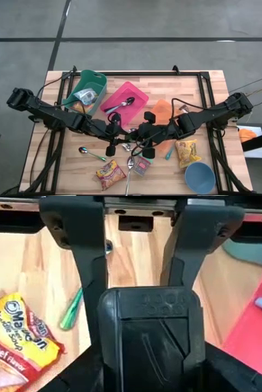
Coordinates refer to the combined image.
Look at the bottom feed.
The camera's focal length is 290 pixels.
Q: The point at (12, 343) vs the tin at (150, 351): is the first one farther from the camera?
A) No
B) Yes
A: B) Yes
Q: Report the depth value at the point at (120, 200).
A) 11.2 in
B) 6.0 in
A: B) 6.0 in
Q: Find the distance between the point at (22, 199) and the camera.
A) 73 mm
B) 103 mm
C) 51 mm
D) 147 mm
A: D) 147 mm
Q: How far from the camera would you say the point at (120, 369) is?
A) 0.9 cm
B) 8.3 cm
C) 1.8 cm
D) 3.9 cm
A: B) 8.3 cm
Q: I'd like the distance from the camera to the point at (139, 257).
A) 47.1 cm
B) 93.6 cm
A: A) 47.1 cm
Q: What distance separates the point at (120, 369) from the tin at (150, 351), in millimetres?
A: 10 mm
